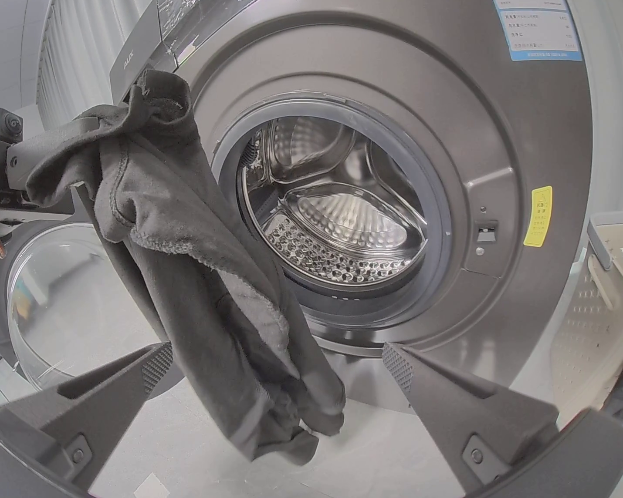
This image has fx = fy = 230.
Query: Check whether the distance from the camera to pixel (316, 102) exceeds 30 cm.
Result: No
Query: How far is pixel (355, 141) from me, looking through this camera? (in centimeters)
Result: ~44.9 cm
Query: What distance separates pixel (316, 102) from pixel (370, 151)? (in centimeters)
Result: ~30.4 cm
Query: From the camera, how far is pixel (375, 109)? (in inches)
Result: ~6.7 in
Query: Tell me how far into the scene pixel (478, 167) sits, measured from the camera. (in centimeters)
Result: ~16.1 cm
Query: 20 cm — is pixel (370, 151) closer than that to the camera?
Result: No
